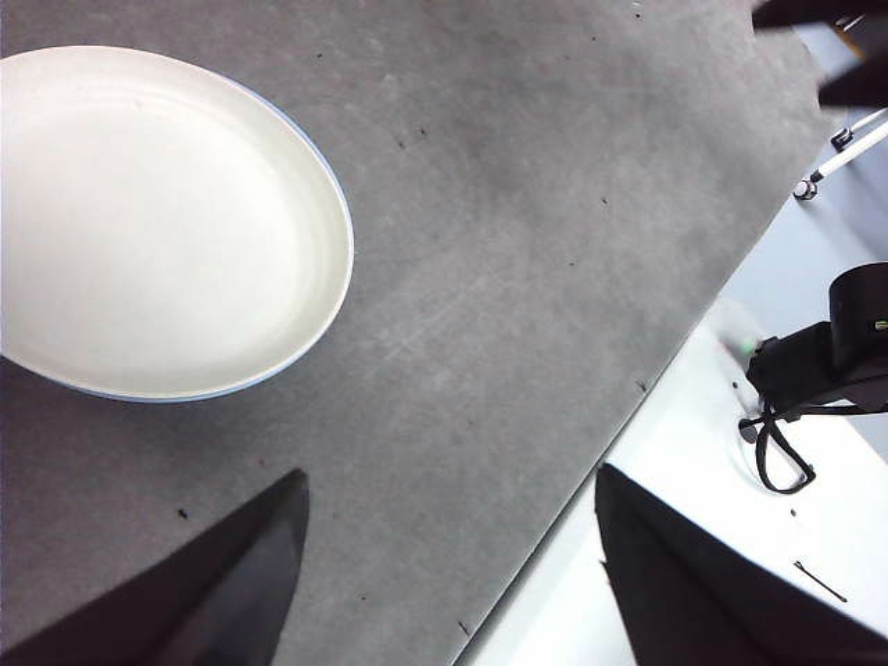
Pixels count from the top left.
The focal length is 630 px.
Operator: What's the z-distance of the blue plate at 299,354 from the camera? Use m.
Robot: 0.302 metres
Operator: Would moving the gripper 0.3 metres in its pointing direction leave it still before the white plate at 154,224? Write 1 for yes and 0 for no.
Robot: 0
Operator: How far to the side of the end effector does the blue plate at 299,354 lie? Use m.
Robot: left: 0.076 metres
Operator: Which way should the end effector shift to line up with the white plate at 154,224, left or right?
Robot: left
Operator: What's the vertical misalignment between the gripper heading and the white plate at 154,224, seen in the wrist cam? Use m.
Robot: up: 0.010 metres
